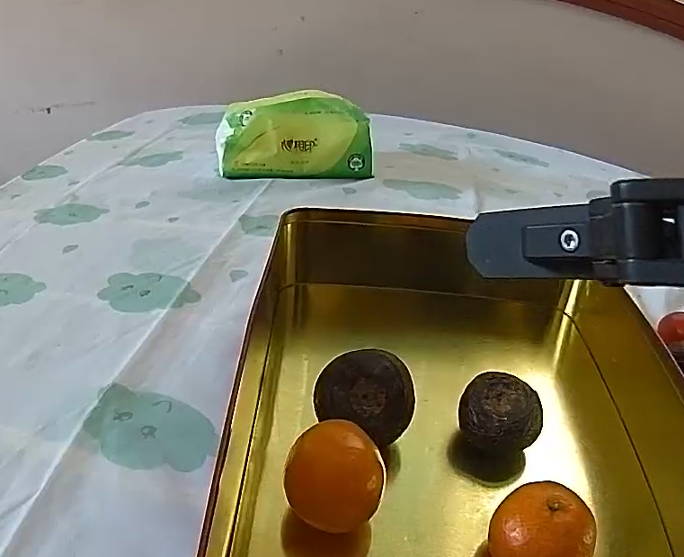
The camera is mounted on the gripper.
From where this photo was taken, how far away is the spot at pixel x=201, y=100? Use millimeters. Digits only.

1000

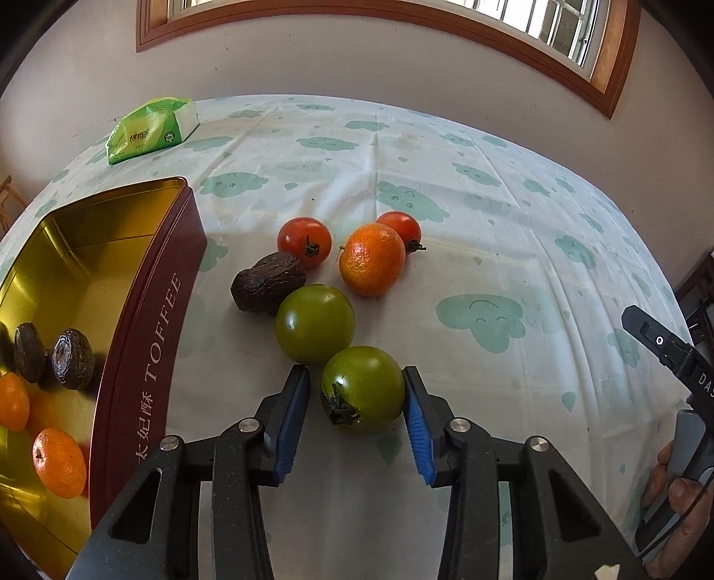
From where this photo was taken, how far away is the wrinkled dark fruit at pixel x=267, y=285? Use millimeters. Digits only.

124

